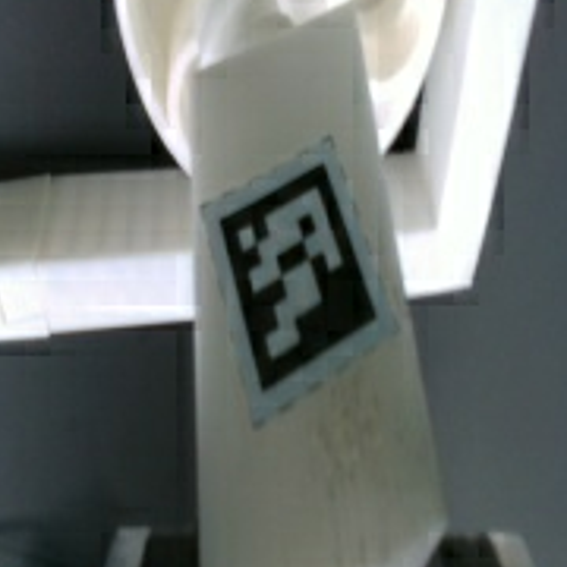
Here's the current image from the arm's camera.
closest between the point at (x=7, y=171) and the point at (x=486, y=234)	The point at (x=7, y=171).
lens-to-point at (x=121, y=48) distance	18.6 cm.
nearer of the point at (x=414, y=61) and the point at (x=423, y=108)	The point at (x=414, y=61).
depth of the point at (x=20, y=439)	25.9 cm.
